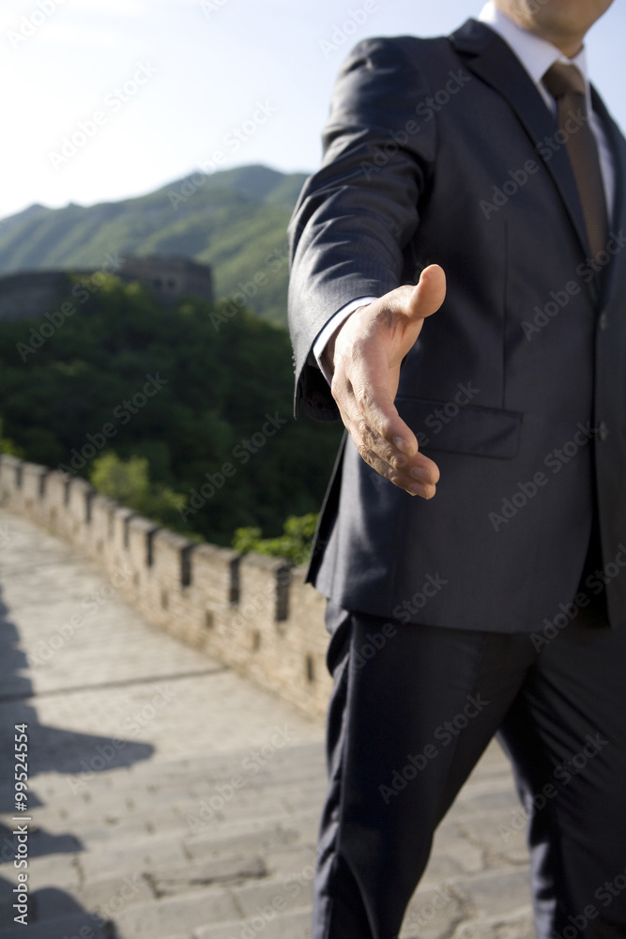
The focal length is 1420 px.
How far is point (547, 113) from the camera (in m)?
1.782
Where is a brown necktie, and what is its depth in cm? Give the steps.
Pixel: (581, 148)
Edge pixels: (560, 62), (602, 250)
Apparent size = sqrt((602 - 560)^2 + (250 - 62)^2) = 193 px
True size: about 24.4 cm
Distance from the camera = focal length * true size / apparent size = 1420 * 24.4 / 193 = 179.5 cm
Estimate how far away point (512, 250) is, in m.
1.712
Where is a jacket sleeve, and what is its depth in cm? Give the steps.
Pixel: (359, 200)
Edge pixels: (297, 411), (407, 37)
Apparent size = sqrt((407 - 297)^2 + (411 - 37)^2) = 390 px
True size: about 45.4 cm
Distance from the camera = focal length * true size / apparent size = 1420 * 45.4 / 390 = 165.3 cm
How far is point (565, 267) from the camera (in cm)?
173.7
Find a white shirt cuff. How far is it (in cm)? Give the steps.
Pixel: (334, 328)
Edge pixels: (316, 361), (359, 297)
Apparent size = sqrt((359 - 316)^2 + (361 - 297)^2) = 77 px
True size: about 8.0 cm
Distance from the camera = focal length * true size / apparent size = 1420 * 8.0 / 77 = 147.5 cm
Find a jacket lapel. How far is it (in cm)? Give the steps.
Pixel: (523, 104)
Edge pixels: (468, 20), (587, 254)
Apparent size = sqrt((587 - 468)^2 + (254 - 20)^2) = 263 px
True size: about 32.9 cm
Distance from the camera = focal length * true size / apparent size = 1420 * 32.9 / 263 = 177.6 cm
